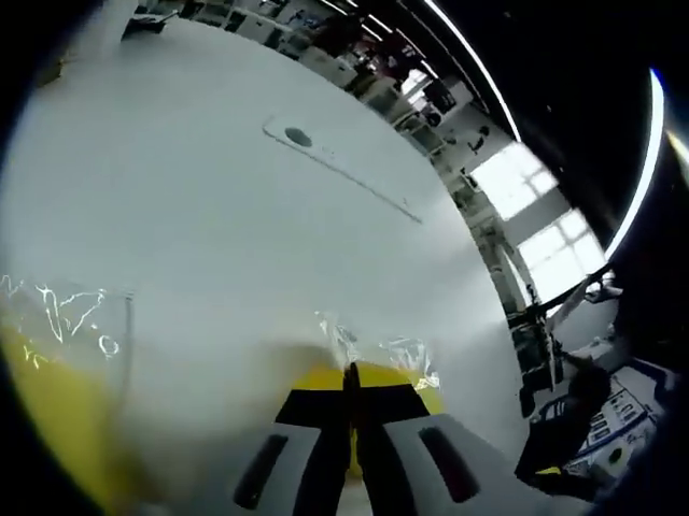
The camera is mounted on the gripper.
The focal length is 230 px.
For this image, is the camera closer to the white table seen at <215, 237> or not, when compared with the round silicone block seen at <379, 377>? No
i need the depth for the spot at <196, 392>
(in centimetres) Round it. About 8 centimetres from the camera.
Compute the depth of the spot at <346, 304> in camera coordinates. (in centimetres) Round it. Roughly 18 centimetres from the viewpoint.
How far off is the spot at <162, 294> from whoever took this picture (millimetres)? Maybe 89 millimetres.
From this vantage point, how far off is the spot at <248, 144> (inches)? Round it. Somewhere near 8 inches.
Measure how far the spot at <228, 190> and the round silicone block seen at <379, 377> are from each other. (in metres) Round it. Roughly 0.16 metres in a straight line.
